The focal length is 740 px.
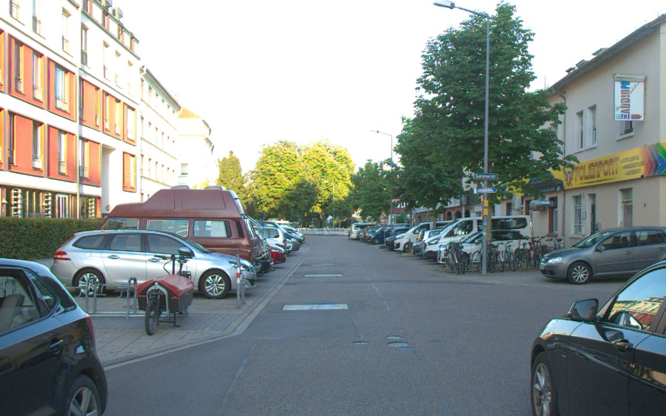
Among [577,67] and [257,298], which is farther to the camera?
[577,67]

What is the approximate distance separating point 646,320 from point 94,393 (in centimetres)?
362

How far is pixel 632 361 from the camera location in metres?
4.04

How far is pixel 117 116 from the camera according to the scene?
54725 mm

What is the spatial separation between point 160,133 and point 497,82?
162ft

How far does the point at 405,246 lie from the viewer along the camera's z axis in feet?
156

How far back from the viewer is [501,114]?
86.5 feet

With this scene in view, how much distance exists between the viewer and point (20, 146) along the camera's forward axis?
37.2 metres

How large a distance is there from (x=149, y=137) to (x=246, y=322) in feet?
184

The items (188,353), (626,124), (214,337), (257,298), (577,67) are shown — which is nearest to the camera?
(188,353)

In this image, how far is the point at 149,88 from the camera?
65.3 metres

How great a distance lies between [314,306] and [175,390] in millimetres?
7669

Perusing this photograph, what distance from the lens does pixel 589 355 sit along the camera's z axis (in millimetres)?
4671

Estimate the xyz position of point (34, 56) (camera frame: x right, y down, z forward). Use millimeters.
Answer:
(-15697, -7566, 39248)

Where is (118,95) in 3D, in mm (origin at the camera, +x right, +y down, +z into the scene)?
(-15596, -7764, 53980)

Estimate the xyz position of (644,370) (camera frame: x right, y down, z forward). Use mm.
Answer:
(1670, 829, 3884)

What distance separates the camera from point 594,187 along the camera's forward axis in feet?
98.7

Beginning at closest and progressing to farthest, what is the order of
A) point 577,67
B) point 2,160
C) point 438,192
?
point 577,67
point 2,160
point 438,192

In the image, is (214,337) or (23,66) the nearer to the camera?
(214,337)

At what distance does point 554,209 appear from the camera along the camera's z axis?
3639cm

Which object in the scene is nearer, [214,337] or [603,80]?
[214,337]

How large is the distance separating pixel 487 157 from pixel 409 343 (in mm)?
18614

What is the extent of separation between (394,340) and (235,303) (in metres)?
5.95
